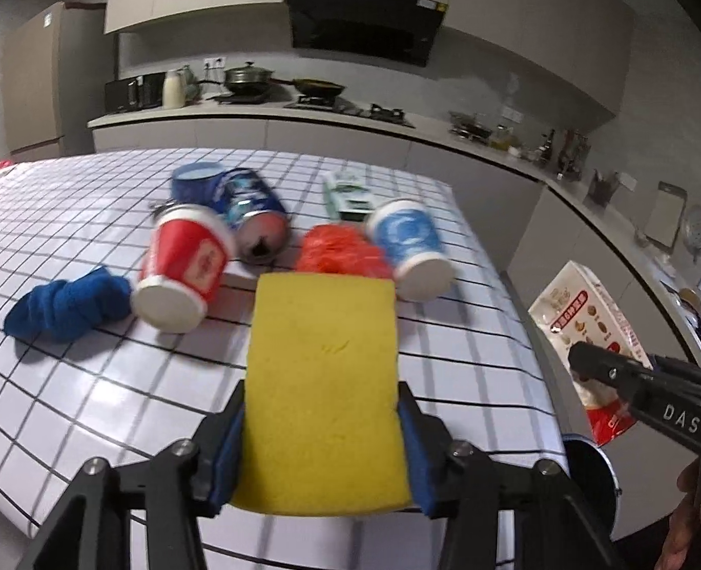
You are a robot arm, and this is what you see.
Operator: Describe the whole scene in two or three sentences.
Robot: A gripper holds a yellow sponge over a white table with a dark grid pattern, where cups, a drink can, a blue cloth and other items are scattered. On the right, another gripper holds a snack packet above a dark bin. Kitchen counters with pots and a stove line the background.
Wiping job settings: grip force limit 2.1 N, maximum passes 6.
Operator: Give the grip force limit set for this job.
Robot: 2.1 N
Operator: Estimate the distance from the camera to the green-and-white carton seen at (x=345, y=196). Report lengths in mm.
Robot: 349
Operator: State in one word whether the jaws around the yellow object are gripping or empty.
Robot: Gripping
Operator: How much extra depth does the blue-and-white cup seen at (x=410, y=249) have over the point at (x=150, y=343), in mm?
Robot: 68
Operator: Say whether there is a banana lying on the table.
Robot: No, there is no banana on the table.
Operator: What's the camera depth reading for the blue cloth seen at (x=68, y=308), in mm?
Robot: 156
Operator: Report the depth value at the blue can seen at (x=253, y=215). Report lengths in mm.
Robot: 245
